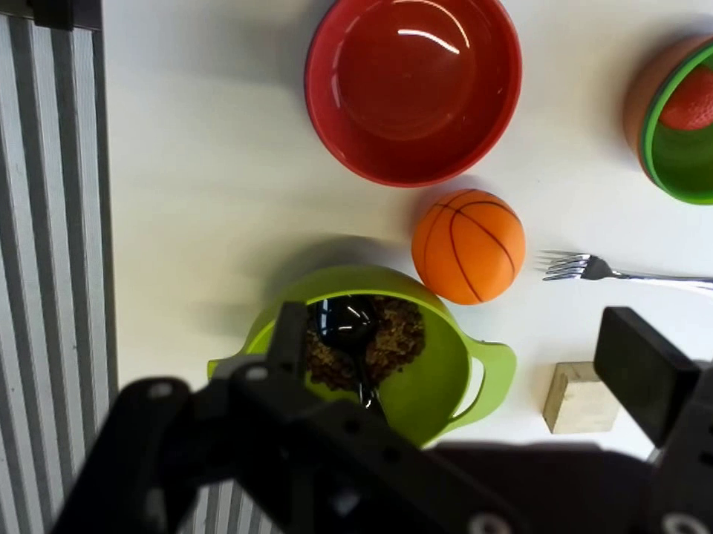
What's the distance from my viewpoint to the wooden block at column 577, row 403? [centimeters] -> I'd say 54.6 centimeters.
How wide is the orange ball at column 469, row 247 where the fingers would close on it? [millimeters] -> Something like 86 millimeters.
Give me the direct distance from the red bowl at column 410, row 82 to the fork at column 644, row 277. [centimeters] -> Straight line: 29.0 centimeters.
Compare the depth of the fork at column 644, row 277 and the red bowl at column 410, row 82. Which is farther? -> The fork is farther.
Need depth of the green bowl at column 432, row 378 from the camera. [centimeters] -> 48.6 centimeters, roughly.
